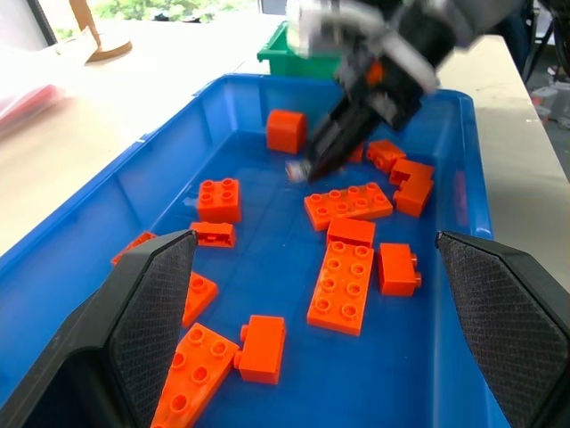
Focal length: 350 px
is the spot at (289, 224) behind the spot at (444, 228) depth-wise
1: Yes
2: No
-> 1
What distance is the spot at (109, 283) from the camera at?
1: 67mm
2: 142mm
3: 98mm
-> 1
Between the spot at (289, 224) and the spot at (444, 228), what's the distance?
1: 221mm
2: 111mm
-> 2
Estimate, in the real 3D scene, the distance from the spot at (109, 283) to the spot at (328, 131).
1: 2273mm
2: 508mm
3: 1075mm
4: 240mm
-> 4
